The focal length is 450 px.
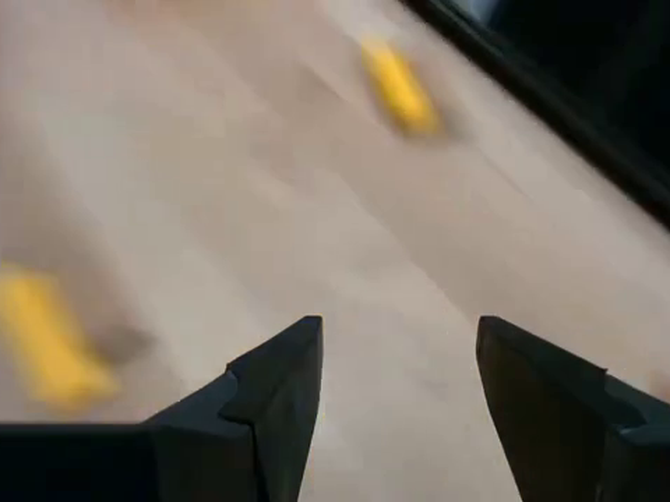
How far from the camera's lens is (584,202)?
0.998ft

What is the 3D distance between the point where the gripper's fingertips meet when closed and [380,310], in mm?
149

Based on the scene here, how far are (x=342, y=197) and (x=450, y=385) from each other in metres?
0.131

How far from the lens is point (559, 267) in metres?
0.279

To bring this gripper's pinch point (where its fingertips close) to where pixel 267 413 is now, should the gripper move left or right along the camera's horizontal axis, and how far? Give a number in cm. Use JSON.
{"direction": "left", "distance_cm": 2.6}

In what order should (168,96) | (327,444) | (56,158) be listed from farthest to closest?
(168,96) > (56,158) > (327,444)

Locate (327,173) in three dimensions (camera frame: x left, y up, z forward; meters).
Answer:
(0.005, 0.051, 0.298)

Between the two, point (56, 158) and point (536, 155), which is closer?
point (56, 158)

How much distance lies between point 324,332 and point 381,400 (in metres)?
0.047

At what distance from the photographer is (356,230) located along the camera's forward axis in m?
0.280

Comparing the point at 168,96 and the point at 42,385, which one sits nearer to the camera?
the point at 42,385

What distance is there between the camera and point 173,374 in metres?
0.232

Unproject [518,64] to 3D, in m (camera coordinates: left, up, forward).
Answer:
(-0.142, 0.144, 0.341)

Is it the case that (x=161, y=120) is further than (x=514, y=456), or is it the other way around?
(x=161, y=120)

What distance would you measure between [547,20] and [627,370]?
310 millimetres

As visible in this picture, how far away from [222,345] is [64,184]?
0.463ft

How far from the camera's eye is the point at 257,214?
0.279 metres

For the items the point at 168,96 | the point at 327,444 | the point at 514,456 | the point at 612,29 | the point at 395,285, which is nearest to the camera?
the point at 514,456

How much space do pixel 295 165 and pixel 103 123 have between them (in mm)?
127

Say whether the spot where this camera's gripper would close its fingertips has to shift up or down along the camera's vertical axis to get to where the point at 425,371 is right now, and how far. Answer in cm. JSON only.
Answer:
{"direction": "down", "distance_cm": 4.6}

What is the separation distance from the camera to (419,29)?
0.374 m

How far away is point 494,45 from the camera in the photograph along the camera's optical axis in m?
0.349

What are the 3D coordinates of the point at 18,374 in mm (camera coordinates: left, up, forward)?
(154, -60, 227)

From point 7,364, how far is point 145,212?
10.3 cm

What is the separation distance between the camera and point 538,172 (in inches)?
12.35

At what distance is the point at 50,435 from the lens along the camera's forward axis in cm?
3.6

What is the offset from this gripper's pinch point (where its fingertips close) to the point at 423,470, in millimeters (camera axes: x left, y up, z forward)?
(-27, -89, 110)
